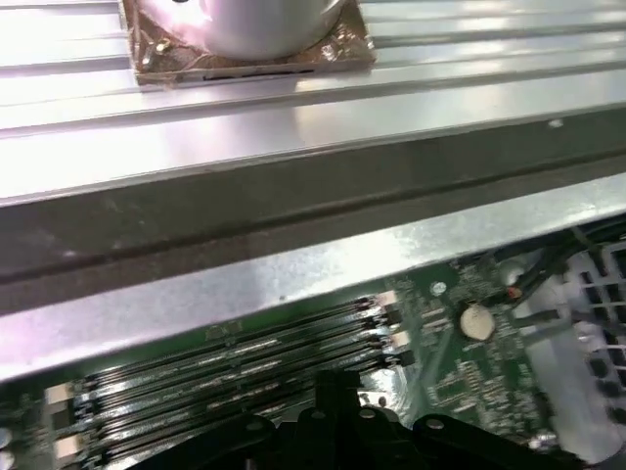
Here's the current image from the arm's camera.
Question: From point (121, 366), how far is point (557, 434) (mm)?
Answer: 234 millimeters

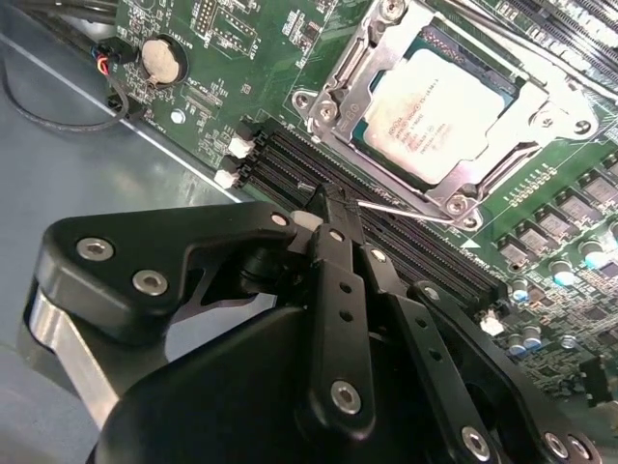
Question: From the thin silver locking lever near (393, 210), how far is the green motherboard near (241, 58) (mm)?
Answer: 98 millimeters

